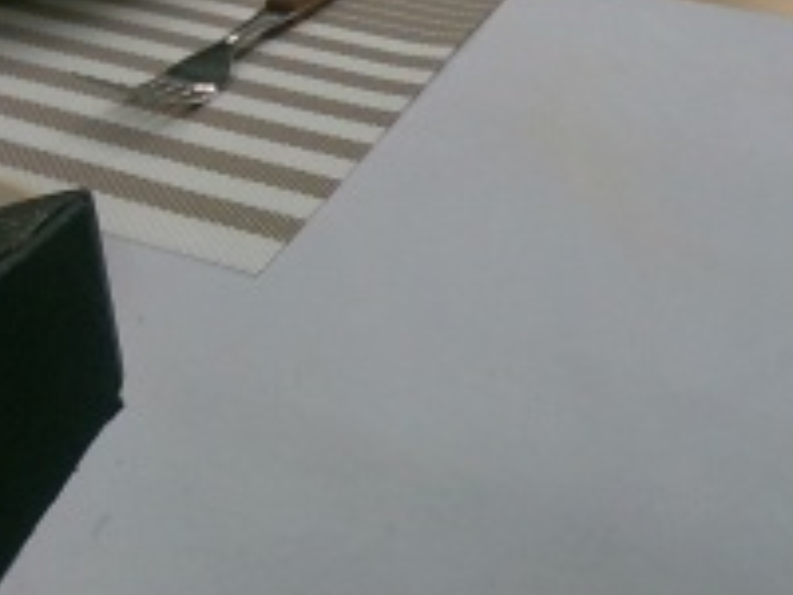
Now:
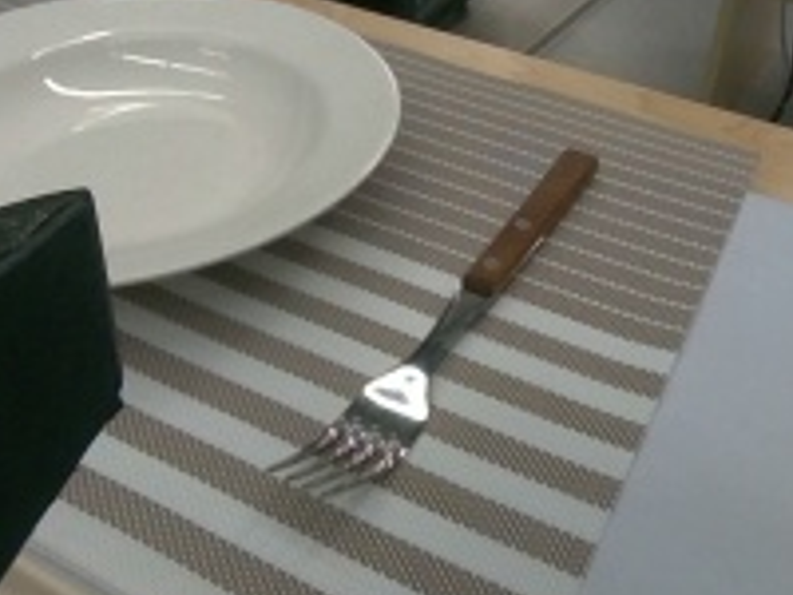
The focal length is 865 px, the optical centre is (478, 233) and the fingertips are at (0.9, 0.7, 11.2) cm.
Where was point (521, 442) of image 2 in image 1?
[311, 94]
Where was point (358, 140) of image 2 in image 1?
out of view
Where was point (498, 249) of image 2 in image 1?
out of view
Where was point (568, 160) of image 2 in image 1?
out of view
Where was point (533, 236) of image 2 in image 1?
out of view
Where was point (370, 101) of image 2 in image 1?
out of view
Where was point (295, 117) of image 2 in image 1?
out of view
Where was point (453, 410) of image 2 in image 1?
[253, 79]
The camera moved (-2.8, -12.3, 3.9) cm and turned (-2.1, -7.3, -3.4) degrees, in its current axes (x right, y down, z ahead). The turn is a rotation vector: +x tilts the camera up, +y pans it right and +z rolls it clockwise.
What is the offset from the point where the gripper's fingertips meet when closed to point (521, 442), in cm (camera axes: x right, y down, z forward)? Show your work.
Same point in image 1: (311, 94)
Lens distortion: small
Corrected for the turn = (311, 94) rotated by (2.1, 7.3, 3.4) degrees = (432, 57)
Disparity in y = 57 - 442 = -385 px
Pixels from centre = 57 - 233 = -176 px
Depth = (focal length · move down - pixels from centre · move ahead) / disparity = (865 · (-12.3) - (-176) · 3.9) / (-385) = (-10639.5 - (-686.4)) / (-385) = -9953.1 / (-385) = 25.9 cm
Right of the camera = (x - centre x) · depth / focal length = (521 - 478) · 25.9 / 865 = 1.3 cm
Down from the camera = (y - centre y) · depth / focal length = (442 - 233) · 25.9 / 865 = 6.3 cm
Offset = (right, down, depth) - fingertips = (1.3, 6.3, 25.9) - (0.9, 0.7, 11.2) = (0.4, 5.6, 14.7) cm
Between the fingers? no
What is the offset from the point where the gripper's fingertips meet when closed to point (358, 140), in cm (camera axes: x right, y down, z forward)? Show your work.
Same point in image 1: out of view, so can't triangulate
Estimated depth ≈ 32.4 cm
Right of the camera = (x - centre x) · depth / focal length = (358 - 478) · 32.4 / 865 = -4.5 cm
Down from the camera = (y - centre y) · depth / focal length = (140 - 233) · 32.4 / 865 = -3.5 cm
Offset = (right, down, depth) - fingertips = (-4.5, -3.5, 32.4) - (0.9, 0.7, 11.2) = (-5.4, -4.2, 21.2) cm
Between the fingers? no
